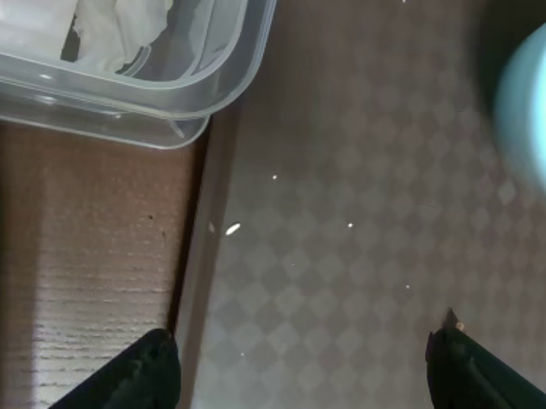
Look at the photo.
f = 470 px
How much distance separates the camera from the spot at (x=324, y=79) (millimetres)? No need to be exact. Write numbers in words.
Two hundred eighteen millimetres.

The spot at (x=497, y=17) or the spot at (x=145, y=71), farther from camera?
The spot at (x=497, y=17).

what's the real distance the spot at (x=536, y=88) to the spot at (x=497, y=17)
Measure in millimetres. No need to be exact. Write numbers in words.
Sixty-four millimetres.

distance camera the spot at (x=536, y=88)
Measure in millimetres. No need to be exact. Write numbers in words.
Two hundred fourteen millimetres.

How far away does the spot at (x=142, y=122) sit from the point where this was shot (millimetres)? No need to be exact. Write numbers in words.
One hundred ninety-one millimetres.

If I'm looking through this camera, how far away is the spot at (x=12, y=273) (millimetres)? No need to be exact. Write numbers in words.
One hundred eighty-one millimetres.

